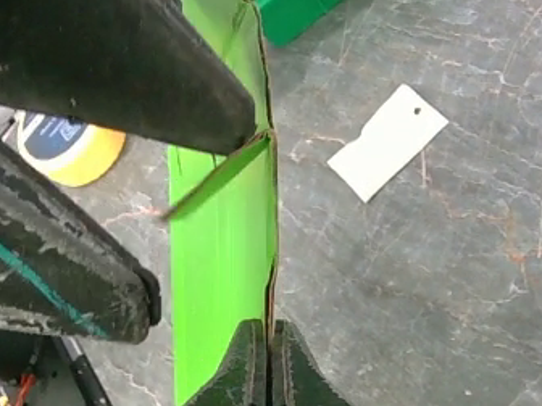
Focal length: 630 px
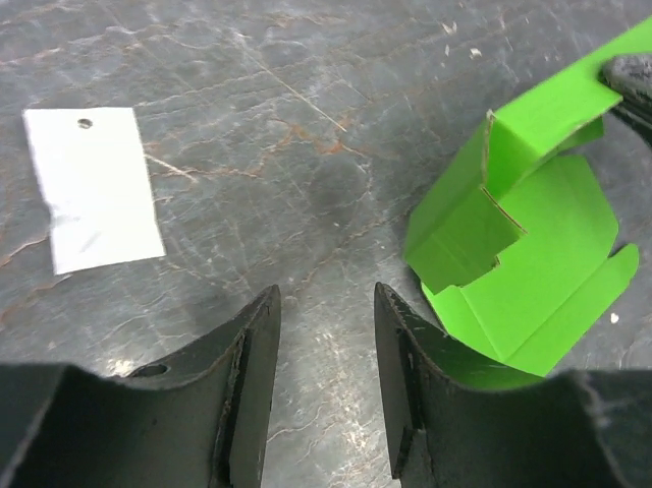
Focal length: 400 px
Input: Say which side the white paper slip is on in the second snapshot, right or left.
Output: Left.
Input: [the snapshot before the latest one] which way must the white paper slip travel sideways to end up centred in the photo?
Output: Left.
